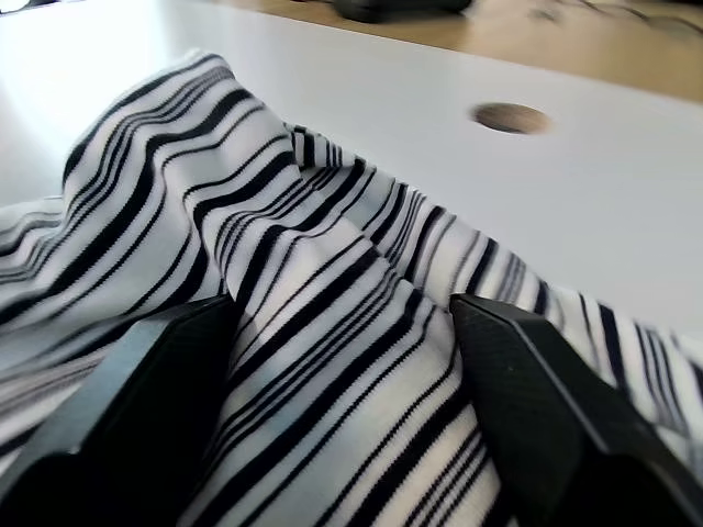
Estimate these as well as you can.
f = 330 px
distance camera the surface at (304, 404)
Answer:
~8.0 cm
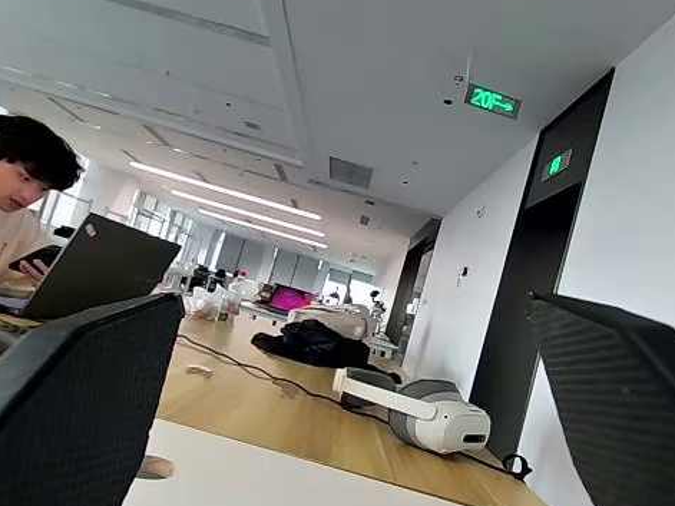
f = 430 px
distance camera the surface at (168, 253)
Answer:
~110.6 cm
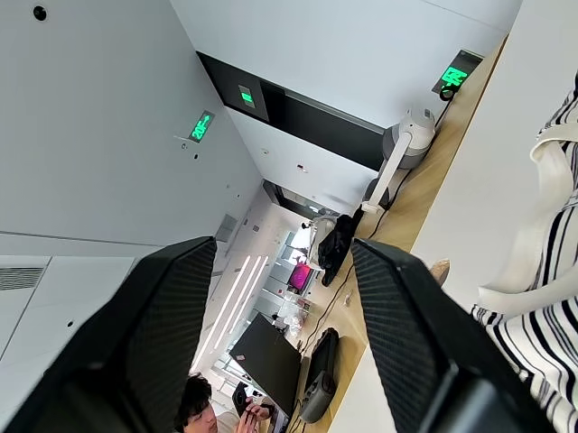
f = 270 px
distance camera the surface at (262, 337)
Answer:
~93.9 cm
